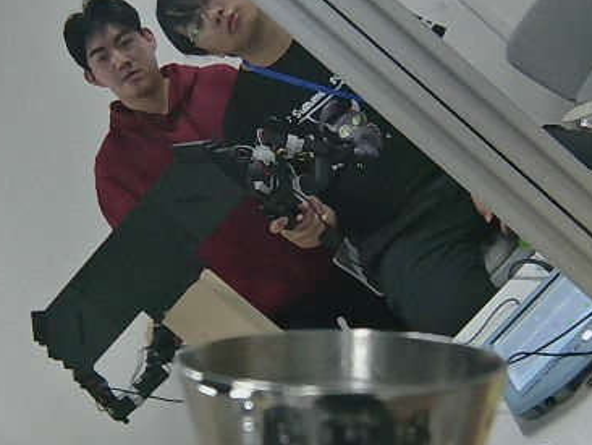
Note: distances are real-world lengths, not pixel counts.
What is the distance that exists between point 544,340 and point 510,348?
0.066m

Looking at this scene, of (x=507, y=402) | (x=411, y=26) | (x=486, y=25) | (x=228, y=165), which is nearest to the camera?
(x=411, y=26)

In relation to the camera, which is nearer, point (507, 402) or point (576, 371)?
point (576, 371)

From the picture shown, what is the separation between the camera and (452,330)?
4.280 feet

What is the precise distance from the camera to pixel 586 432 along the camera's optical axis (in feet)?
2.589

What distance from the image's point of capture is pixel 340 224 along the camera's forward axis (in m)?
1.630

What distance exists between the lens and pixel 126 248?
3.770 ft

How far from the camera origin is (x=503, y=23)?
2.380 meters

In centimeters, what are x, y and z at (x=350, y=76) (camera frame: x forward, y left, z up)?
(50.4, -3.6, 9.7)

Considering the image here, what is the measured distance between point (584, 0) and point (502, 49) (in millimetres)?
303

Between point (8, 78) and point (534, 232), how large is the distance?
2222 mm

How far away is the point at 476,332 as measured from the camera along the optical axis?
119.6 centimetres

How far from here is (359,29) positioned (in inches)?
19.74

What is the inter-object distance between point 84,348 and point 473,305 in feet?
2.157

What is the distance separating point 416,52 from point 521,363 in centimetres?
56.3

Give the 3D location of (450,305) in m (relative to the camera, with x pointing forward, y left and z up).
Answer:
(1.328, -0.269, -0.144)

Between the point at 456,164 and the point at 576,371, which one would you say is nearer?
the point at 456,164

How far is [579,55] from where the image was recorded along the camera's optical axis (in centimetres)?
216.2

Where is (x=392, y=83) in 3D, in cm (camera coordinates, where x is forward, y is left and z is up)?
(50.3, -6.4, 9.3)

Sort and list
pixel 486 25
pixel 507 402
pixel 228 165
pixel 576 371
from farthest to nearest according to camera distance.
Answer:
pixel 486 25, pixel 228 165, pixel 507 402, pixel 576 371

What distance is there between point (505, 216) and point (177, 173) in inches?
27.34

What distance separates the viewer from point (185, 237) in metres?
1.146

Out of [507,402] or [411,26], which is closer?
[411,26]
